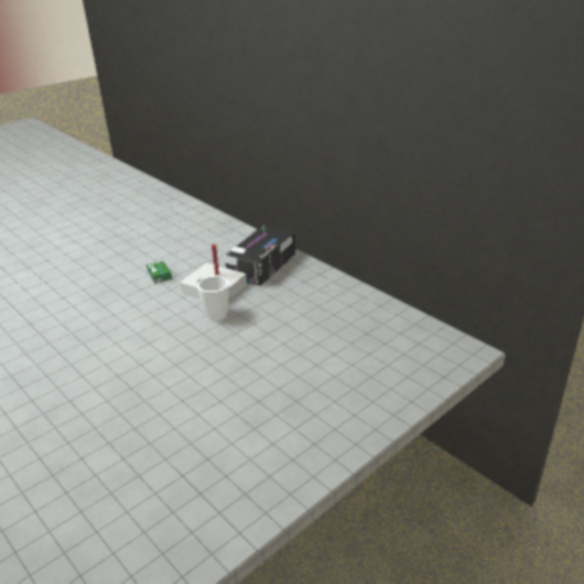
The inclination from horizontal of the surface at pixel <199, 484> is 0 degrees.
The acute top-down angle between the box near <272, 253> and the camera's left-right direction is 61 degrees.
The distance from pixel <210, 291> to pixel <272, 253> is 16.9 cm.
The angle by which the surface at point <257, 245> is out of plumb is 90 degrees.
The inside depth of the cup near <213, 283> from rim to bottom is 6.5 cm.
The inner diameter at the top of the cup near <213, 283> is 5.2 cm.
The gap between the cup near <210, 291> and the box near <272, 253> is 9.5 cm.
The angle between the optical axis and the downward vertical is 58 degrees.
